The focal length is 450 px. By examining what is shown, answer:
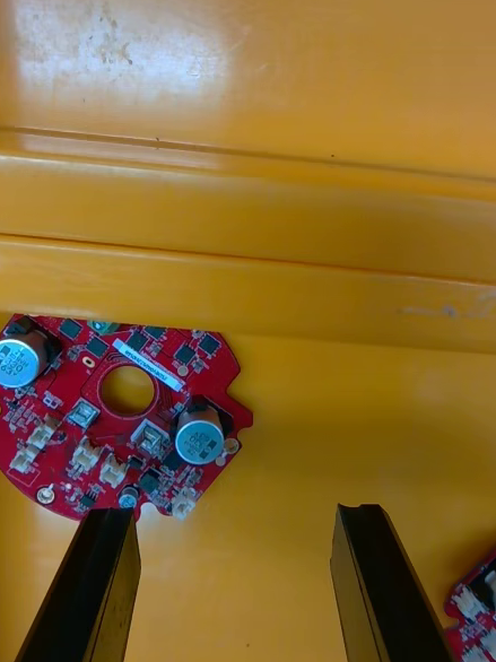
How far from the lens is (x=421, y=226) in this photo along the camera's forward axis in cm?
8.2

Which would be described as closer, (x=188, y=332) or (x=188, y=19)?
(x=188, y=19)

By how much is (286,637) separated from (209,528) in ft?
0.24

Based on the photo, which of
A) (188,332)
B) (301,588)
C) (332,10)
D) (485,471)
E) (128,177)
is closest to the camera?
(128,177)

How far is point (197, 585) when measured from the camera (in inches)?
7.74

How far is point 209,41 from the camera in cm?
12.4

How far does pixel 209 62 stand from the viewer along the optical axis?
12.6 centimetres

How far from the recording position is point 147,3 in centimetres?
12.1

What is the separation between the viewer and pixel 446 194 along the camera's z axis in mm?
81

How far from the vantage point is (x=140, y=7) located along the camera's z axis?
4.76 inches

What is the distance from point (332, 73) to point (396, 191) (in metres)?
0.07

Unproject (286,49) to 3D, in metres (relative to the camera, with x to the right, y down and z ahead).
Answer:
(0.011, -0.082, 0.125)

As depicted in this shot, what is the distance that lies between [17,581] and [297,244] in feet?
0.67

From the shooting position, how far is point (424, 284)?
8.5 centimetres

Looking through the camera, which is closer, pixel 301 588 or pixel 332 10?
pixel 332 10

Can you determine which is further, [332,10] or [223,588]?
[223,588]

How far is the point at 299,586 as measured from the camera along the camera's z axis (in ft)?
0.65

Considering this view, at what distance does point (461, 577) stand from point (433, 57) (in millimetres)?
202

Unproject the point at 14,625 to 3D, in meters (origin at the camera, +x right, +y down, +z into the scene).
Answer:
(-0.107, 0.135, 0.205)

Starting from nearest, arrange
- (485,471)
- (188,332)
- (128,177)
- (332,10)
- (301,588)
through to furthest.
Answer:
(128,177), (332,10), (188,332), (485,471), (301,588)

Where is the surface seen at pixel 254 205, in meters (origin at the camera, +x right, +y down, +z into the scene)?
(0.001, -0.023, 0.080)

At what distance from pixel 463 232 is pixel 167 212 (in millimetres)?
55

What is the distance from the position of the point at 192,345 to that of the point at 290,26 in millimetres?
103
